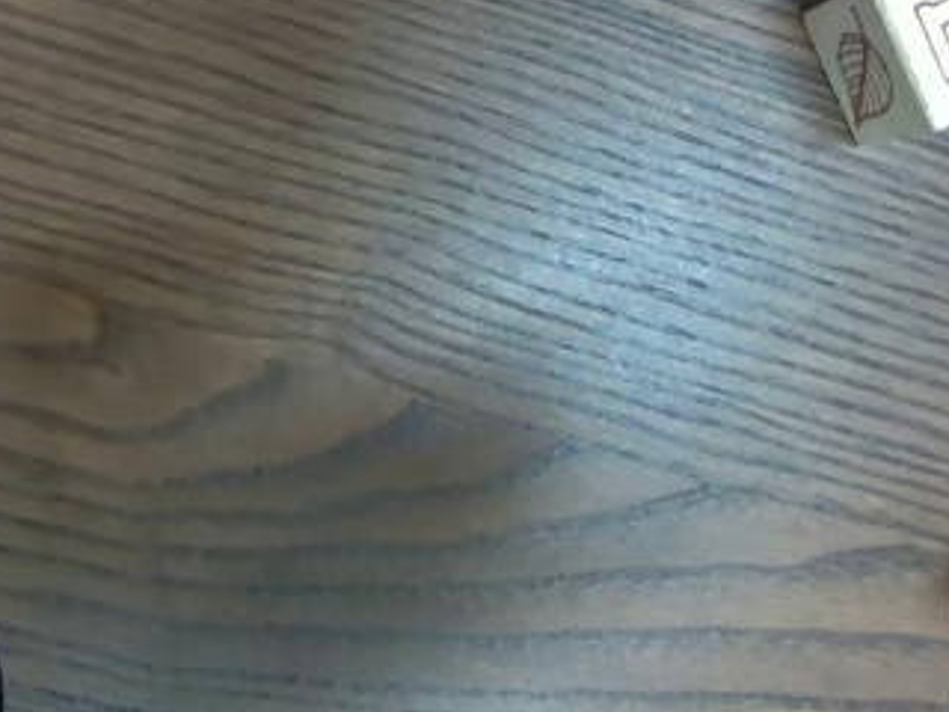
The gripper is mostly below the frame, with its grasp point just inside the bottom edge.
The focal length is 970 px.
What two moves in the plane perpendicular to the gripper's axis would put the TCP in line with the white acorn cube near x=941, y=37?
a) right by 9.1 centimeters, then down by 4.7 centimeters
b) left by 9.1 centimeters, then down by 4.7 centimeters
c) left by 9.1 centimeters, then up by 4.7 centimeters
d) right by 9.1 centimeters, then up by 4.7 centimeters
d
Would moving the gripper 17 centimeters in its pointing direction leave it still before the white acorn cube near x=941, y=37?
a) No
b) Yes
a
